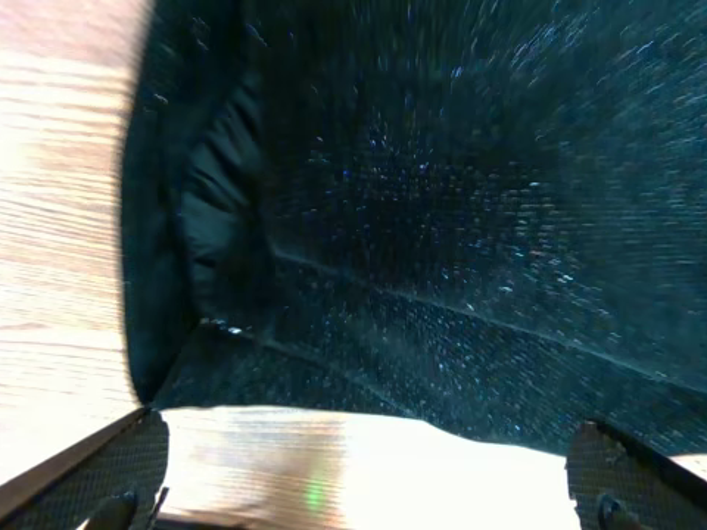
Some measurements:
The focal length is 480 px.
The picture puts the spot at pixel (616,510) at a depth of three inches.
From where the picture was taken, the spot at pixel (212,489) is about fifteen inches away.
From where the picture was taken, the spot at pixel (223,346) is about twelve inches away.
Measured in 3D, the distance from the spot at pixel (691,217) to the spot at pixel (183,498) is sixteen inches.
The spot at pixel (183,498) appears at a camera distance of sixteen inches.
